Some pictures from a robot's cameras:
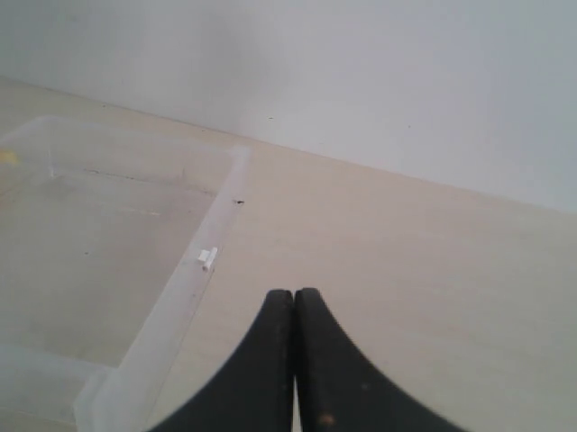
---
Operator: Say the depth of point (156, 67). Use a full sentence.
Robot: In camera coordinates, point (156, 67) has a depth of 689 mm.
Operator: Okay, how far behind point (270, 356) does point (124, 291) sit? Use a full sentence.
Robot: The camera's distance to point (124, 291) is greater than its distance to point (270, 356) by 297 mm.
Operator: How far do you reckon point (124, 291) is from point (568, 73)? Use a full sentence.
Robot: Point (124, 291) and point (568, 73) sit about 579 mm from each other.
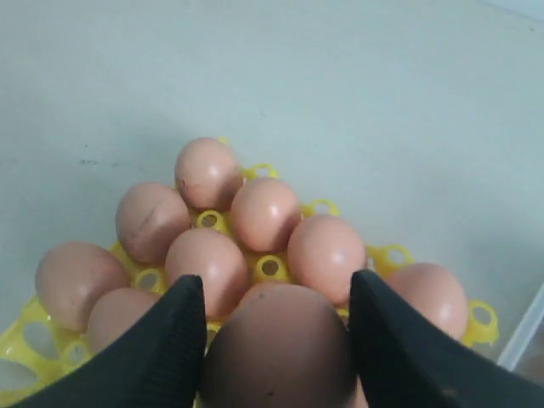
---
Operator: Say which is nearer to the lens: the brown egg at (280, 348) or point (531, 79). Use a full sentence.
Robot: For the brown egg at (280, 348) versus point (531, 79), closer to the camera is the brown egg at (280, 348).
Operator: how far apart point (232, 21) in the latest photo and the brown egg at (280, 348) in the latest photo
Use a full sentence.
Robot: The brown egg at (280, 348) in the latest photo lies at a distance from point (232, 21) in the latest photo of about 396 mm.
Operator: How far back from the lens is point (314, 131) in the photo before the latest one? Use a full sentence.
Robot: The camera's distance to point (314, 131) in the photo before the latest one comes out to 691 mm.
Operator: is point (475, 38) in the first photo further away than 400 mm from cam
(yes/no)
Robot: yes
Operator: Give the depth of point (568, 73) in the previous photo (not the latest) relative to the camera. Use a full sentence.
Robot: The camera's distance to point (568, 73) in the previous photo (not the latest) comes out to 567 mm.
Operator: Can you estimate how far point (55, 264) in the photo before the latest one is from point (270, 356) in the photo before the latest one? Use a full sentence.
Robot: The straight-line distance between point (270, 356) in the photo before the latest one and point (55, 264) in the photo before the latest one is 371 mm.
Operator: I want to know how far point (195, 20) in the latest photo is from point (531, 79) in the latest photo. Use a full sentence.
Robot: In the real scene, point (195, 20) in the latest photo and point (531, 79) in the latest photo are separated by 316 mm, point to point.
